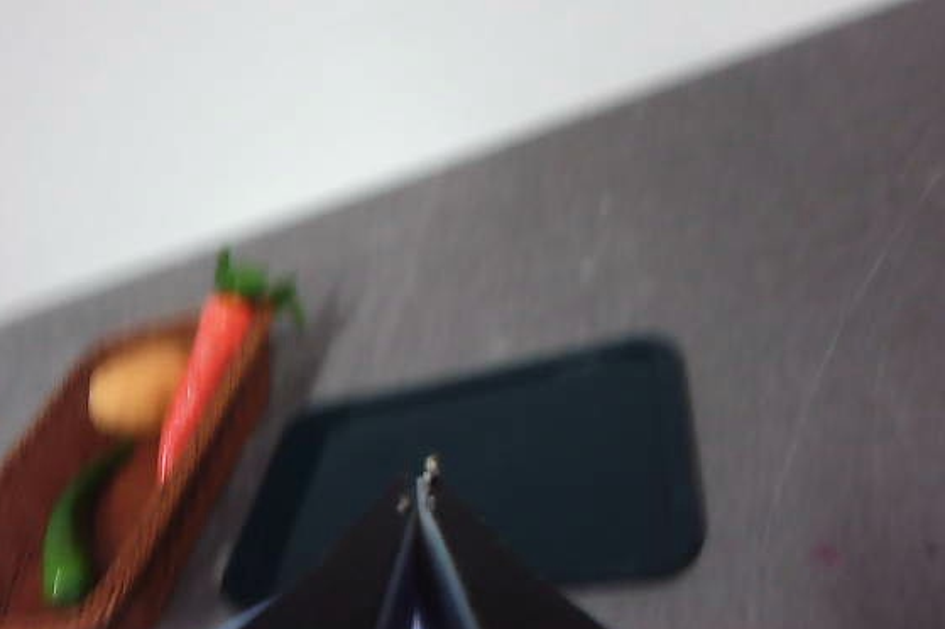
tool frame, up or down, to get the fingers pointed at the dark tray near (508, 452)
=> down
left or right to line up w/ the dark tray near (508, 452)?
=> right
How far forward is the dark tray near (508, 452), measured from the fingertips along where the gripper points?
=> about 10.7in
